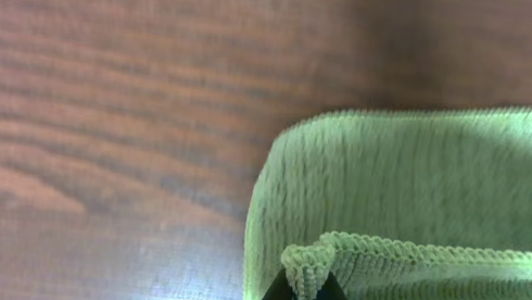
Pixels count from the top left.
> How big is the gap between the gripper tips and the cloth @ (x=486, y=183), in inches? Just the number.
4.2
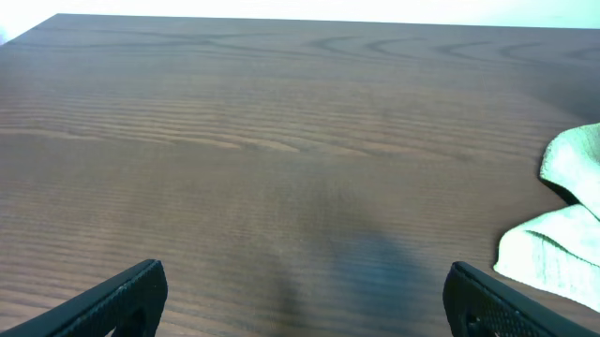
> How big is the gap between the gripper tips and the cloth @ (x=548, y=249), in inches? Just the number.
9.7
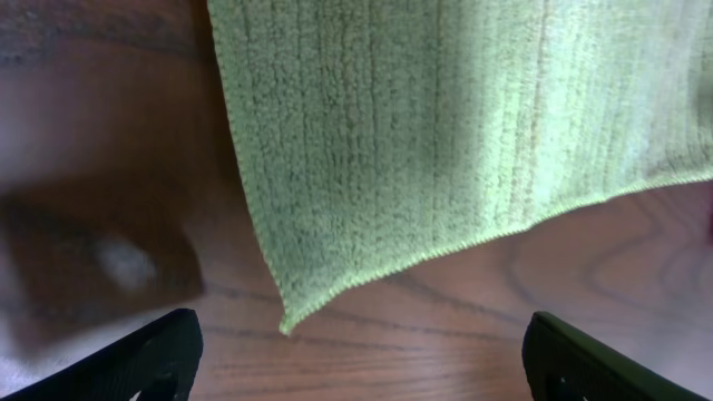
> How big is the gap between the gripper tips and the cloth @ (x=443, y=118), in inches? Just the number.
3.2
